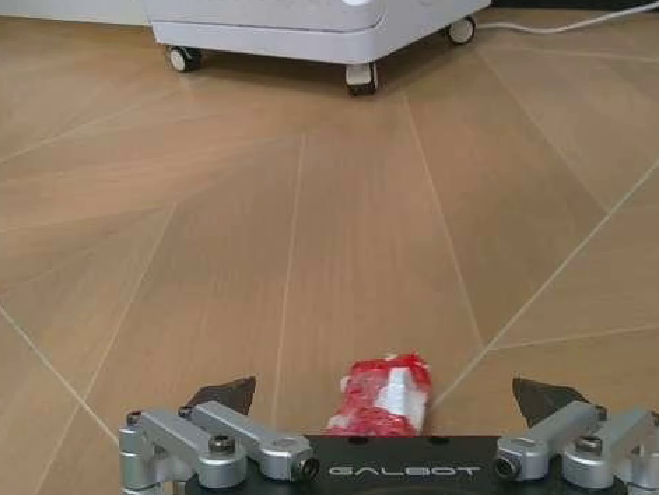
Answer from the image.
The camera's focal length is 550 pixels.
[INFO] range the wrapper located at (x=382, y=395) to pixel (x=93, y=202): 50.6 cm
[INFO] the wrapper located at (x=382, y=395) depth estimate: 30.2 cm
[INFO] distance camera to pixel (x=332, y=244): 50.3 cm
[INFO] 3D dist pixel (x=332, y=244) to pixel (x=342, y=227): 2.7 cm
